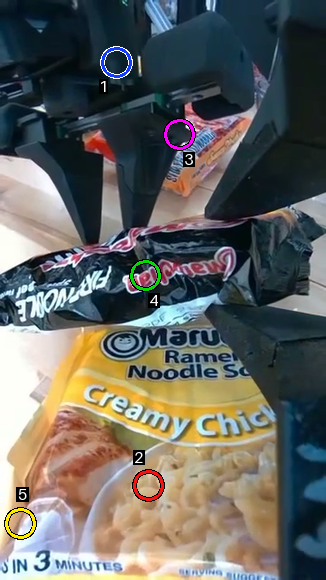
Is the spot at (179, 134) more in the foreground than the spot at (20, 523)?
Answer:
No
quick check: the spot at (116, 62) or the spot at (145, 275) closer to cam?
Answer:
The spot at (145, 275) is nearer.
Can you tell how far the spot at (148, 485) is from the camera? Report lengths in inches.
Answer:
Depth: 3.4 in.
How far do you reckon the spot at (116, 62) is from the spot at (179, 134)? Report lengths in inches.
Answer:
1.9 in
